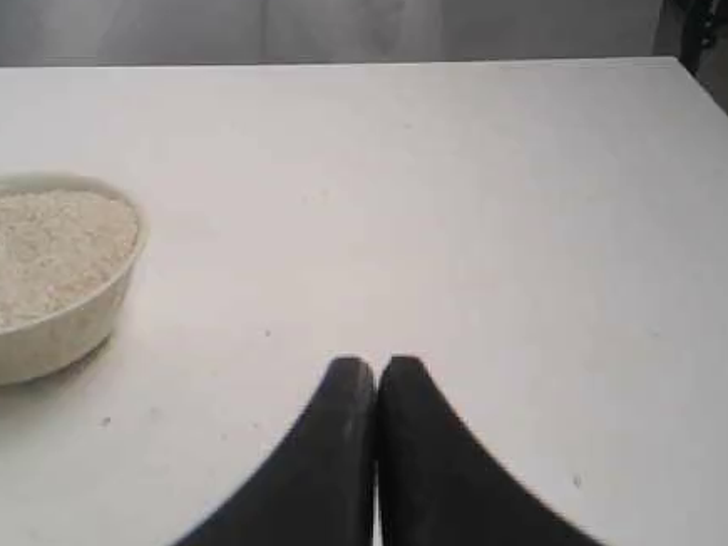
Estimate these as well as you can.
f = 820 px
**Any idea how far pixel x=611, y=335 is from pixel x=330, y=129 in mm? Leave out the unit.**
251

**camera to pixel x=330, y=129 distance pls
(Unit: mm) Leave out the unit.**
562

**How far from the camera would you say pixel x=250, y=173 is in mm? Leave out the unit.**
513

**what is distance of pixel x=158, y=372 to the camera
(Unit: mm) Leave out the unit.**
376

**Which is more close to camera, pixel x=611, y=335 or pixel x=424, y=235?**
pixel x=611, y=335

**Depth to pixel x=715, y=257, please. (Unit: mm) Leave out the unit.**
453

